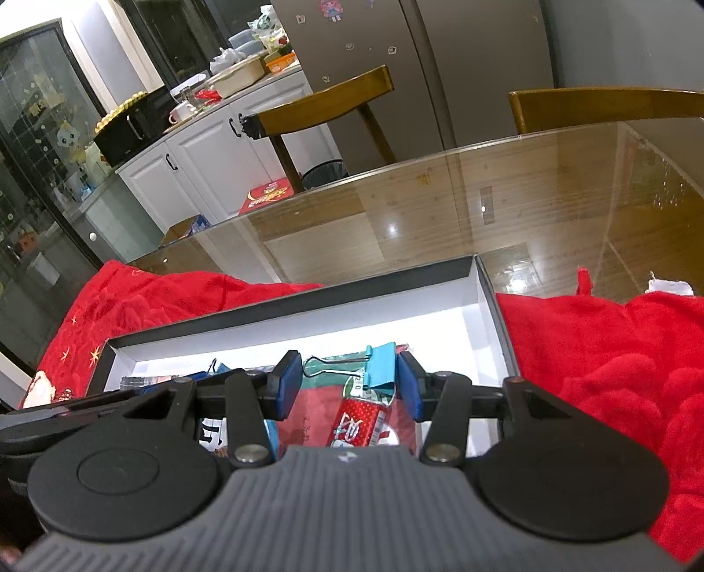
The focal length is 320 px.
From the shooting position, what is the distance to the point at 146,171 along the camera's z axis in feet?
5.39

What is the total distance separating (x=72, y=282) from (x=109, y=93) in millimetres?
1338

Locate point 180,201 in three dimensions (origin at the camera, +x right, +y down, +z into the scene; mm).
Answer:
(-1051, -490, 1821)

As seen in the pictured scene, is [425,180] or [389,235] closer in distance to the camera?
[389,235]

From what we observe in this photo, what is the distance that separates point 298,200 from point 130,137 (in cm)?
176.8

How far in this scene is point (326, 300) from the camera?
0.663 feet

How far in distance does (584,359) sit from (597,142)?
0.30m

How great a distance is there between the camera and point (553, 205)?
0.24m

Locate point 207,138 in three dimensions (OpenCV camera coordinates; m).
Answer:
(-0.750, -0.755, 1.525)

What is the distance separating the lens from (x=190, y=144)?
154.6 centimetres

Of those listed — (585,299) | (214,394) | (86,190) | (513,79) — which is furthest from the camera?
(86,190)

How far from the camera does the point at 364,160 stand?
1250 millimetres

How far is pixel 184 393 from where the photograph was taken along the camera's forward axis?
7.9 cm

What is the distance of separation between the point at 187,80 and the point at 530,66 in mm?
1851

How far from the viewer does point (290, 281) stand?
29.7 centimetres

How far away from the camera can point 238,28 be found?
1.44 meters

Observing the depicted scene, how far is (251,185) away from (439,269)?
5.787 feet

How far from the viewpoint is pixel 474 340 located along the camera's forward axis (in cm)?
17.2

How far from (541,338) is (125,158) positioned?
220.1 centimetres

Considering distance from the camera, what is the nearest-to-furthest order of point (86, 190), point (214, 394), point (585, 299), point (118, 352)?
point (214, 394), point (585, 299), point (118, 352), point (86, 190)

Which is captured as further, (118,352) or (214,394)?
(118,352)

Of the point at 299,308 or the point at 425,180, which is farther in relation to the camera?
the point at 425,180

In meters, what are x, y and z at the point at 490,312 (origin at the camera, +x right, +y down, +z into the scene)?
(0.073, 0.017, 0.157)
